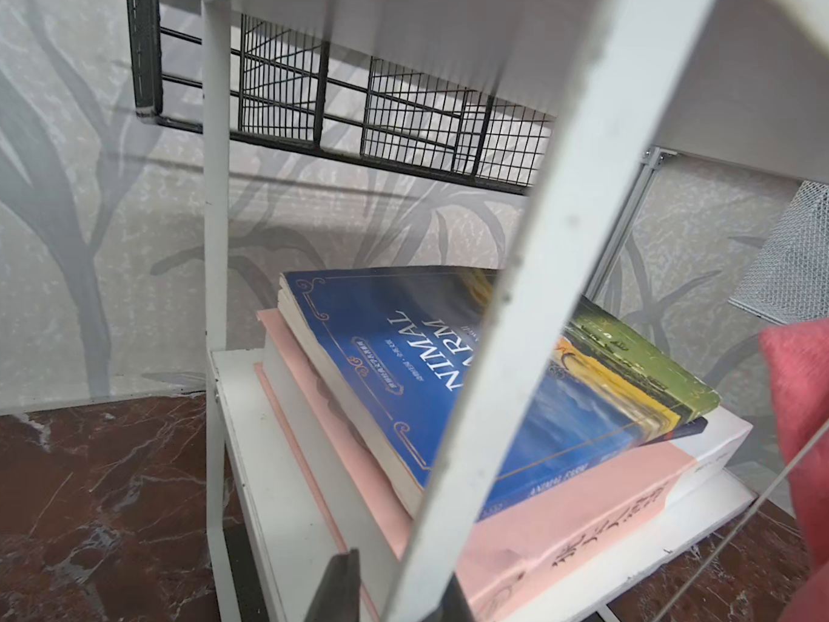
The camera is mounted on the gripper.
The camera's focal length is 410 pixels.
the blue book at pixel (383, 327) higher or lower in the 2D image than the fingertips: Higher.
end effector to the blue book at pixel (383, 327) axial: 12 centimeters.
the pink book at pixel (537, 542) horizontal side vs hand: Right.
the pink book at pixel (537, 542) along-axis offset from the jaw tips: 4 centimeters.
